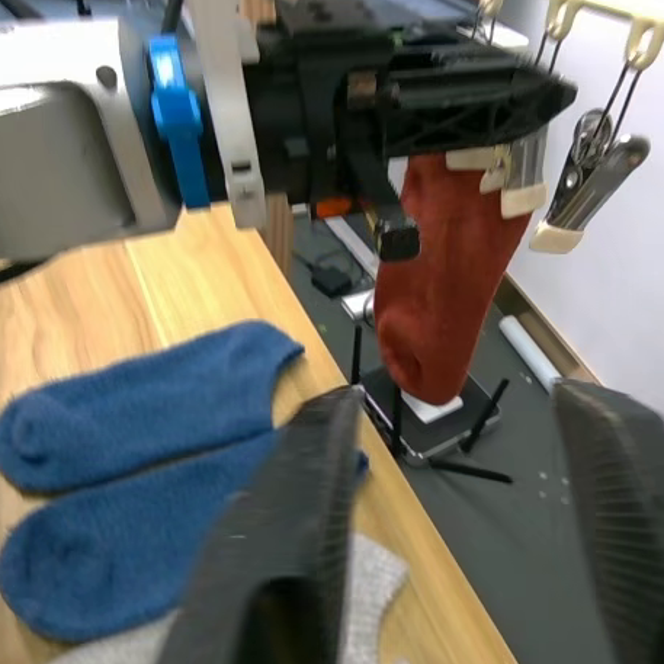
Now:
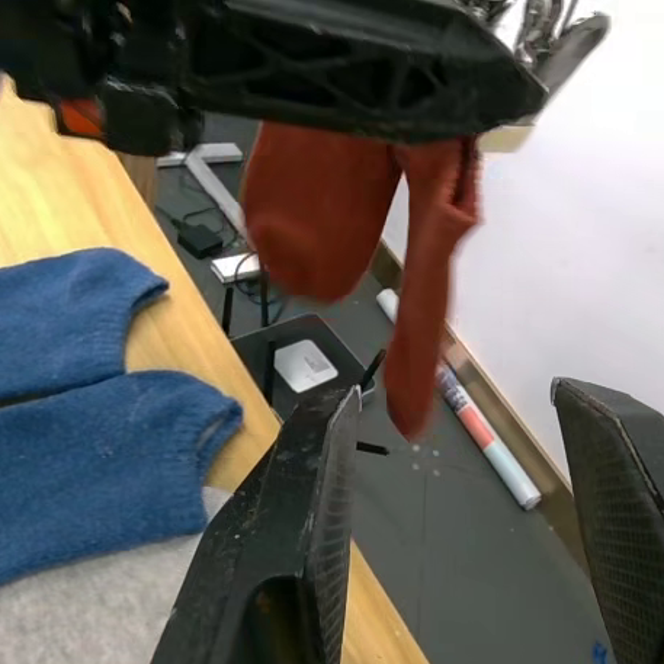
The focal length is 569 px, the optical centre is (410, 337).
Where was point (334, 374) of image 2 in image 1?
[460, 404]
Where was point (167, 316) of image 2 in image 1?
[304, 374]
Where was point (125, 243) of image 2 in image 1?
[268, 313]
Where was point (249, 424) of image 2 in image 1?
[375, 474]
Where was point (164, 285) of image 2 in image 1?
[301, 350]
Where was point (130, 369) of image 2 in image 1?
[276, 425]
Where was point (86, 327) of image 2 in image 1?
[242, 391]
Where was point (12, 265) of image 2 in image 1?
[185, 339]
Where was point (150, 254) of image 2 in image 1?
[288, 322]
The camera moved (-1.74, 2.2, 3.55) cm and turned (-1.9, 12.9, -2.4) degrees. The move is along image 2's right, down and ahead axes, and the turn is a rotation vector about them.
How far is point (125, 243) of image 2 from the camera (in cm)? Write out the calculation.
Match in image 1: (268, 313)
Lens distortion: small
With the camera's turn undone = (268, 313) rotated by (1.9, -12.9, 2.4) degrees = (122, 282)
Parallax in y = 282 − 243 = 39 px
Pixels from centre = 282 − 337 = -55 px
Depth = (focal length × move down − pixels from centre × move ahead) ÷ parallax = (569 × 2.2 − (-55) × 3.55) ÷ 39 = (1251.8 − (-195.25)) ÷ 39 = 1447.05 ÷ 39 = 37.1 cm
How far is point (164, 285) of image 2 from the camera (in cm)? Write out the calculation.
Match in image 1: (301, 350)
Lens distortion: small
With the camera's turn undone = (301, 350) rotated by (1.9, -12.9, 2.4) degrees = (160, 324)
Parallax in y = 324 − 285 = 39 px
Pixels from centre = 324 − 337 = -13 px
Depth = (focal length × move down − pixels from centre × move ahead) ÷ parallax = (569 × 2.2 − (-13) × 3.55) ÷ 39 = (1251.8 − (-46.15)) ÷ 39 = 1297.95 ÷ 39 = 33.3 cm
